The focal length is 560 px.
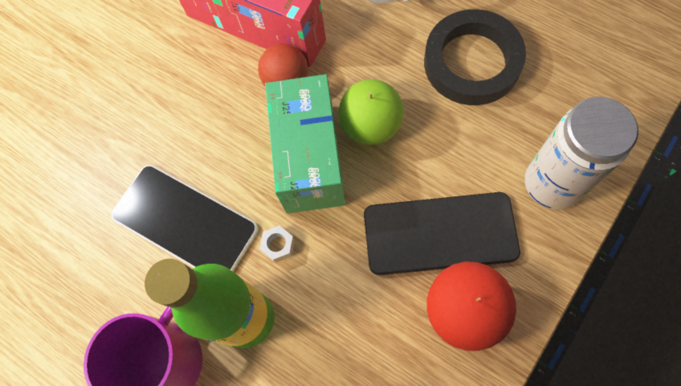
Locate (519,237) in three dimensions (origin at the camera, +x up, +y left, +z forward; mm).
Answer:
(-47, -189, 595)

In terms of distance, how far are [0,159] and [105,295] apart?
21.8 centimetres

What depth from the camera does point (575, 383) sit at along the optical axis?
1.155 meters

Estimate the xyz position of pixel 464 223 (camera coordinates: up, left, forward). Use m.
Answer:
(-0.033, -0.131, 0.595)

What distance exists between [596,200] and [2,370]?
0.649 meters

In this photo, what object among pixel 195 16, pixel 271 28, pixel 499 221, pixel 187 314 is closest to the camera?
pixel 187 314

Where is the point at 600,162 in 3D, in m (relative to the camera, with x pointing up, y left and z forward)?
(0.026, -0.218, 0.474)

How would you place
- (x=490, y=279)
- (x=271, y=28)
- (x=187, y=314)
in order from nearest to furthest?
(x=187, y=314) < (x=490, y=279) < (x=271, y=28)

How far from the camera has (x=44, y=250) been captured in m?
0.624

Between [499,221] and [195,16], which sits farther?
[195,16]

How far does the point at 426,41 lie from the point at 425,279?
272 mm

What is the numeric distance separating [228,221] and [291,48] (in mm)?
203

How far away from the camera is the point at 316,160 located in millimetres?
558

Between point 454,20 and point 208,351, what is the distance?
457 millimetres

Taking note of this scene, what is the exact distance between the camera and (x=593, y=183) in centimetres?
52.1

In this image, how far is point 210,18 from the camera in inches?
26.87

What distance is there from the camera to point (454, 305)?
1.662ft

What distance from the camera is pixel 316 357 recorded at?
570 millimetres

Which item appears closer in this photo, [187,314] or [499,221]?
[187,314]

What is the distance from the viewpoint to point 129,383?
1.851 ft

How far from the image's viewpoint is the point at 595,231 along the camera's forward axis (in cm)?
59.3

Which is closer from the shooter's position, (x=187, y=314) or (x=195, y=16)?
(x=187, y=314)

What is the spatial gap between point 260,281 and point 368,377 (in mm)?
148
